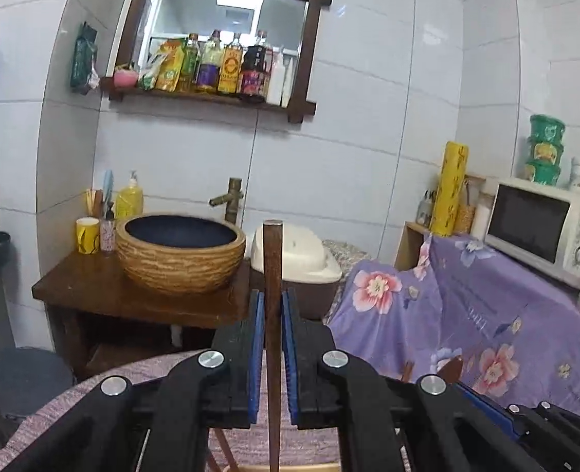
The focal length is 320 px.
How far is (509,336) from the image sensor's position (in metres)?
0.681

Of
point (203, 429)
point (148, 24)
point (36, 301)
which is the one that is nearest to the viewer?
point (203, 429)

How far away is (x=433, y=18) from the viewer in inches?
42.61

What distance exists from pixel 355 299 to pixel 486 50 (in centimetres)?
120.3

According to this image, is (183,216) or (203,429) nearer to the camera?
(203,429)

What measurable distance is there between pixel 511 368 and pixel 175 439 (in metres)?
0.894

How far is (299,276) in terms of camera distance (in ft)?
2.395

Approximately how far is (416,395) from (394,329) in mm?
818

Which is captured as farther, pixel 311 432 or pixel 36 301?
pixel 36 301

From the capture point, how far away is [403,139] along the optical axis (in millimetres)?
1219

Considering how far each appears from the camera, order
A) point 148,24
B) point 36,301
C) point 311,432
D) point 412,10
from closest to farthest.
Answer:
point 311,432 → point 36,301 → point 148,24 → point 412,10

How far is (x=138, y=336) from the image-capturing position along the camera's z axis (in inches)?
37.46

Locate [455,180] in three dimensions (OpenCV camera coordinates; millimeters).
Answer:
(633, -200, 1069)

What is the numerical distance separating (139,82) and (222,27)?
0.376 meters

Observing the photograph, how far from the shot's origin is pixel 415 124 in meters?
1.212

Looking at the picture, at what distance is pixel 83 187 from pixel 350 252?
3.201 ft

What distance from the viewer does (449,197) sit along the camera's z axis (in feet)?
3.571

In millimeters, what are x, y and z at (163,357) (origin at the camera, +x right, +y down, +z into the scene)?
(-238, 238, 540)

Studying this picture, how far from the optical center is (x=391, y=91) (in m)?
1.149

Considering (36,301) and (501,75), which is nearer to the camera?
(36,301)

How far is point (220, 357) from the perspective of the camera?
0.266ft

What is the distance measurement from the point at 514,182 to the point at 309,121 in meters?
0.775

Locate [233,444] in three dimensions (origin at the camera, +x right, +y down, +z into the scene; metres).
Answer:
(-0.079, 0.310, 0.387)
